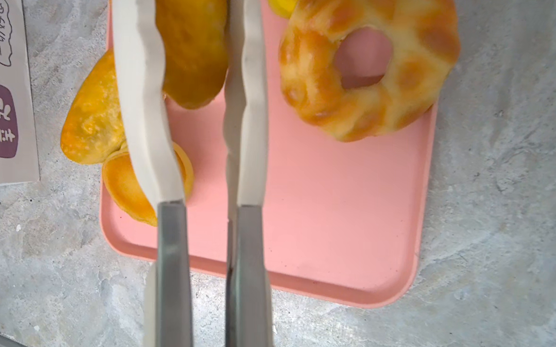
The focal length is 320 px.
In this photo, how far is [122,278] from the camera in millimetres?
292

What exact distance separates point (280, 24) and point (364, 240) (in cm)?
16.8

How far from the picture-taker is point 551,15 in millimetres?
240

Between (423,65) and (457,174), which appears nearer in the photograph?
(423,65)

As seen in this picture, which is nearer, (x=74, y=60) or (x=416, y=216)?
(x=416, y=216)

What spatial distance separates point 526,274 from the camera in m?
0.24

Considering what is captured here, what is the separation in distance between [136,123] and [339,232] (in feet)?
0.66

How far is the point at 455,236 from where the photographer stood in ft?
0.81

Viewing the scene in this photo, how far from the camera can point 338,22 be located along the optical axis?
21.4 centimetres

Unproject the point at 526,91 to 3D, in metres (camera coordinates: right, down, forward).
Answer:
(0.152, -0.048, 0.243)

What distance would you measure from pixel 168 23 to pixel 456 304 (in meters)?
0.25

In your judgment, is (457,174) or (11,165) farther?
(11,165)

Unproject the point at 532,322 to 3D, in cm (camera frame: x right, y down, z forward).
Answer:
(15.9, 9.0, 24.3)

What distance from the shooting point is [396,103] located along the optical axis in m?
0.22

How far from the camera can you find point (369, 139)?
0.25m

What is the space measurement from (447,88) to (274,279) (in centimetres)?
17.7

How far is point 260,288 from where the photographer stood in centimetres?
8.0

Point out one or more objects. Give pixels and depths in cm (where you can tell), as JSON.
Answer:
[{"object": "glazed ring", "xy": [412, 76]}, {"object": "long loaf", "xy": [190, 3], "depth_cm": 10.2}]
